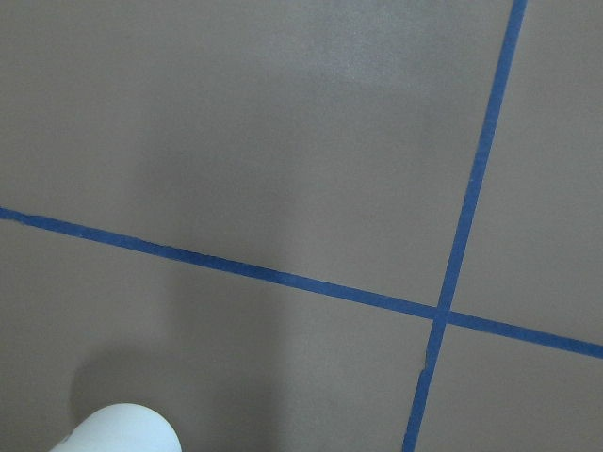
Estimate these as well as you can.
dist point (298,427) to point (220,163) (cm)	22
viewer distance to point (298,427) (cm)	35
point (10,169) → point (558,104) length (cm)	43
lens-to-point (83,72) distance (cm)	34
distance camera to point (350,202) (cm)	34
true distance point (83,72) to point (445,72) (cm)	28
range to point (10,169) (cm)	34
depth of point (558,104) (cm)	33
